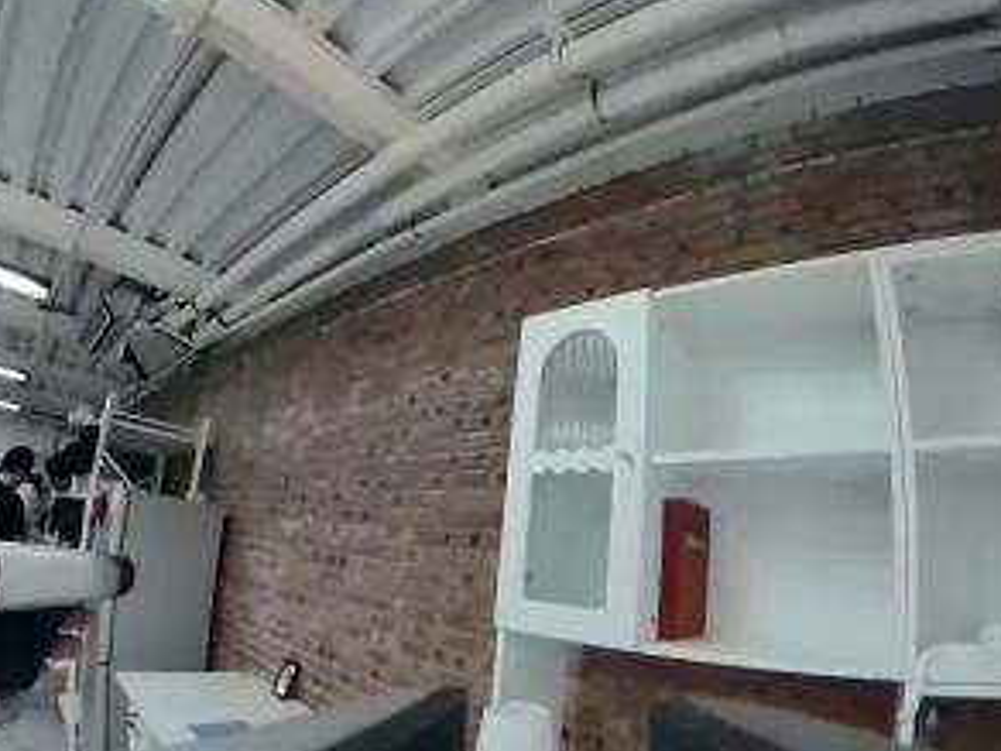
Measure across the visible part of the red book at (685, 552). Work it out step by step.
Real size ≈ 24.8 cm
Edges: (680, 640), (688, 503)
Size in the image = sqrt((688 - 680)^2 + (640 - 503)^2) = 137 px
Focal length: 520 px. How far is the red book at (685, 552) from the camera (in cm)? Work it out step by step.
Depth = focal length * real size / size in the image = 520 * 24.8 / 137 = 94.1 cm
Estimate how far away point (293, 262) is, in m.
2.081
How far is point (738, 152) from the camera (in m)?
1.270
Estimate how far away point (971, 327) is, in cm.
82.1
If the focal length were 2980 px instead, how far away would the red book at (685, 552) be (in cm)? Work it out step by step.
Depth = focal length * real size / size in the image = 2980 * 24.8 / 137 = 539.4 cm
